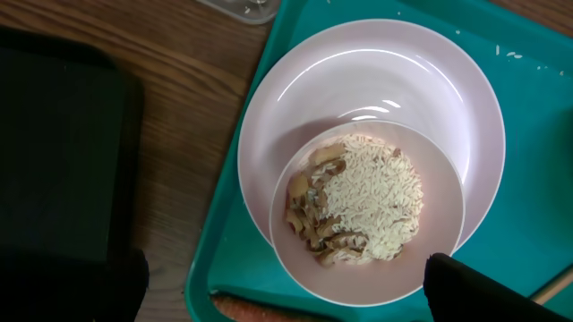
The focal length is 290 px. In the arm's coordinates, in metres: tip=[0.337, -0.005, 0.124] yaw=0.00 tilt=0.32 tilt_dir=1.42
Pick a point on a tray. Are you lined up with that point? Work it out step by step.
Tray: pixel (517, 249)
Spot straight below the gripper: (279, 195)
Gap right in the picture ≈ 0.200 m
Gap up in the picture ≈ -0.058 m
Picture right, in the arm's axes = (cos(yaw), sin(yaw)) = (cos(0.00), sin(0.00)) = (1.000, 0.000)
Picture up, in the arm's axes = (-sin(yaw), cos(yaw)) = (0.000, 1.000)
Move = gap right · picture right + gap up · picture up = 0.200 · (1.000, 0.000) + (-0.058) · (0.000, 1.000) = (0.200, -0.058) m
Goal = tip + move = (0.337, -0.005) + (0.200, -0.058) = (0.537, -0.063) m
Distance to move = √(0.200² + (-0.058)²) = 0.208 m
Lined up (within 0.02 m)? 0.208 ≥ 0.02, so no
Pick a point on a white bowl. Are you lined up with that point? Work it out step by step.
White bowl: pixel (371, 284)
Spot straight below the gripper: (279, 195)
Gap right in the picture ≈ 0.063 m
Gap up in the picture ≈ -0.065 m
Picture right, in the arm's axes = (cos(yaw), sin(yaw)) = (cos(0.00), sin(0.00)) = (1.000, 0.000)
Picture up, in the arm's axes = (-sin(yaw), cos(yaw)) = (0.000, 1.000)
Move = gap right · picture right + gap up · picture up = 0.063 · (1.000, 0.000) + (-0.065) · (0.000, 1.000) = (0.063, -0.065) m
Goal = tip + move = (0.337, -0.005) + (0.063, -0.065) = (0.400, -0.070) m
Distance to move = √(0.063² + (-0.065)²) = 0.091 m
Lined up (within 0.02 m)? 0.091 ≥ 0.02, so no
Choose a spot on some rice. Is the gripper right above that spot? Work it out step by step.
Rice: pixel (374, 193)
Spot straight below the gripper: (279, 195)
Gap right in the picture ≈ 0.066 m
Gap up in the picture ≈ -0.003 m
Picture right, in the arm's axes = (cos(yaw), sin(yaw)) = (cos(0.00), sin(0.00)) = (1.000, 0.000)
Picture up, in the arm's axes = (-sin(yaw), cos(yaw)) = (0.000, 1.000)
Move = gap right · picture right + gap up · picture up = 0.066 · (1.000, 0.000) + (-0.003) · (0.000, 1.000) = (0.066, -0.003) m
Goal = tip + move = (0.337, -0.005) + (0.066, -0.003) = (0.403, -0.008) m
Distance to move = √(0.066² + (-0.003)²) = 0.066 m
Lined up (within 0.02 m)? 0.066 ≥ 0.02, so no
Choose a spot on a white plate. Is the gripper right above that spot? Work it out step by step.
White plate: pixel (380, 70)
Spot straight below the gripper: (279, 195)
Gap right in the picture ≈ 0.071 m
Gap up in the picture ≈ 0.082 m
Picture right, in the arm's axes = (cos(yaw), sin(yaw)) = (cos(0.00), sin(0.00)) = (1.000, 0.000)
Picture up, in the arm's axes = (-sin(yaw), cos(yaw)) = (0.000, 1.000)
Move = gap right · picture right + gap up · picture up = 0.071 · (1.000, 0.000) + 0.082 · (0.000, 1.000) = (0.071, 0.082) m
Goal = tip + move = (0.337, -0.005) + (0.071, 0.082) = (0.408, 0.077) m
Distance to move = √(0.071² + 0.082²) = 0.108 m
Lined up (within 0.02 m)? 0.108 ≥ 0.02, so no
